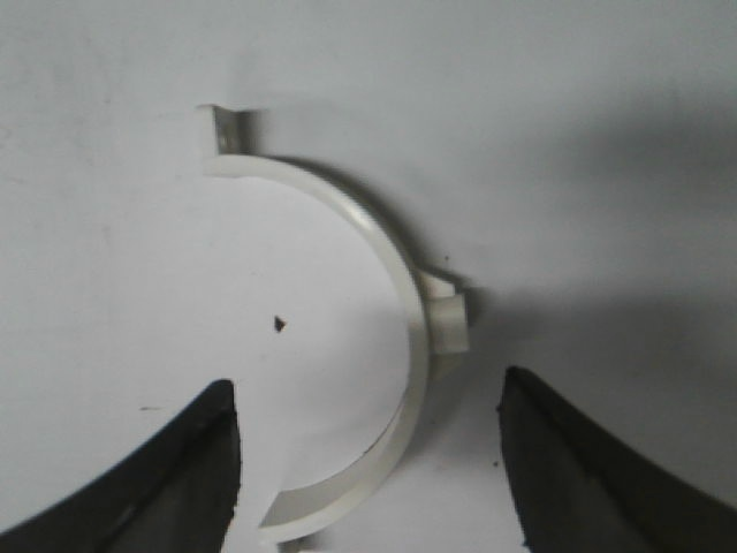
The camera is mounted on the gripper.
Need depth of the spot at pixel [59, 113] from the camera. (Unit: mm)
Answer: ~199 mm
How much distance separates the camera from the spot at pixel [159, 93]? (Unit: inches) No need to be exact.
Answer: ~8 in
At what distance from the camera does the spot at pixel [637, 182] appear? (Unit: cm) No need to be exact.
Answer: ~17 cm
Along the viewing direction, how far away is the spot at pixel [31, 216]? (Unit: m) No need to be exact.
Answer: ~0.20 m
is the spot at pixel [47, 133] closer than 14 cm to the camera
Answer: no
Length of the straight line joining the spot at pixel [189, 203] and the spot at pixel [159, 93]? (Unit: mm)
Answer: ~38 mm
